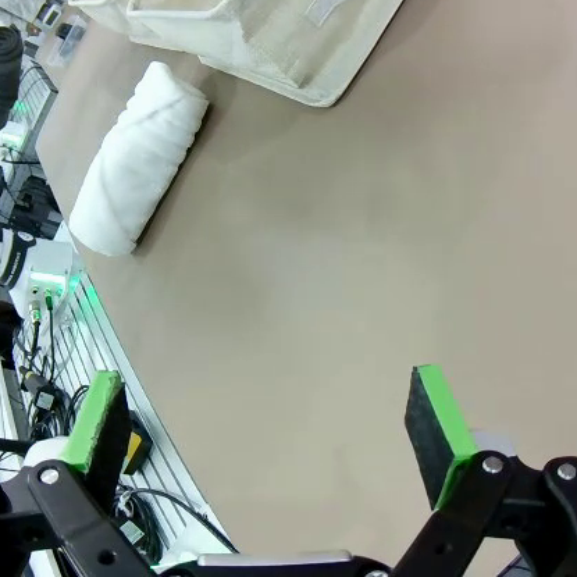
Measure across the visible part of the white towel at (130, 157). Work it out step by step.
True size ≈ 9.0 cm
Edges: (101, 142), (172, 181)
Apparent size = √((172 - 101)² + (181 - 142)²) = 81 px
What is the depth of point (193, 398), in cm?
43.5
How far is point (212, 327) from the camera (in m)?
0.441
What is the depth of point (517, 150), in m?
0.285
